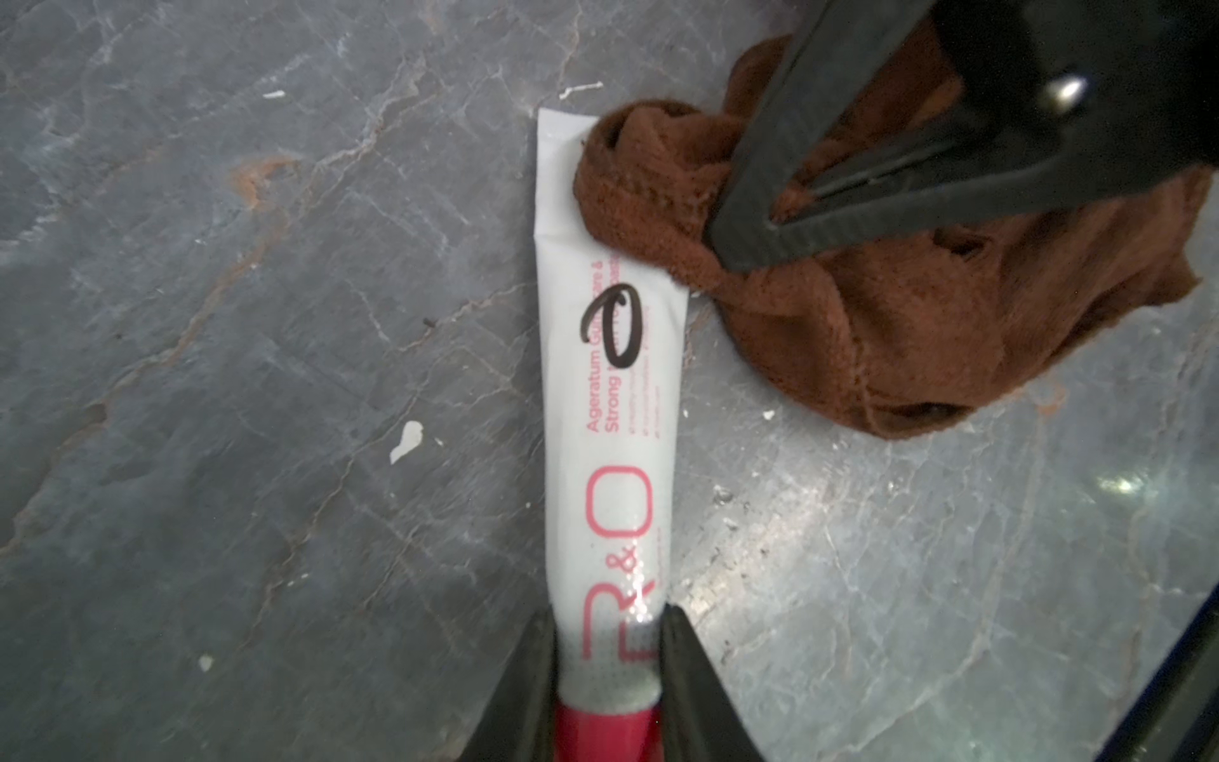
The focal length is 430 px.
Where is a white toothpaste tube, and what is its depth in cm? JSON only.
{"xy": [611, 305], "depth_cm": 10.6}
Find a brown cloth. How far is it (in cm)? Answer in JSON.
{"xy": [895, 331], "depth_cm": 11.2}
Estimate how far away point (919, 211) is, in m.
0.091
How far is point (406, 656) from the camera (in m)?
0.107
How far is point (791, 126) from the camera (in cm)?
8.7
